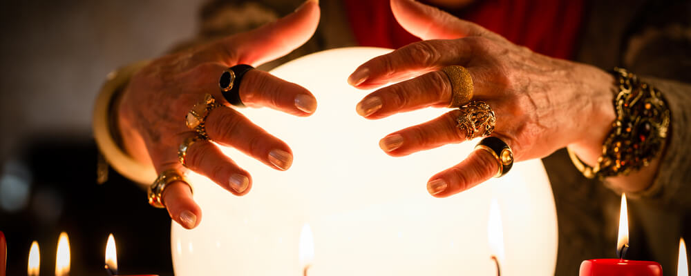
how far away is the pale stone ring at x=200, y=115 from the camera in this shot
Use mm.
356 mm

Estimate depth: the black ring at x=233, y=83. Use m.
0.342 m

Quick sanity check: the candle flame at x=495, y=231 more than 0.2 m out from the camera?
yes

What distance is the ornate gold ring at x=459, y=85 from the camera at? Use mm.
326 mm

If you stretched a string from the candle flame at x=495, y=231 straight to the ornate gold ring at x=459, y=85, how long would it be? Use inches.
3.1 in

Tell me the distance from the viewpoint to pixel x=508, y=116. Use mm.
350 mm

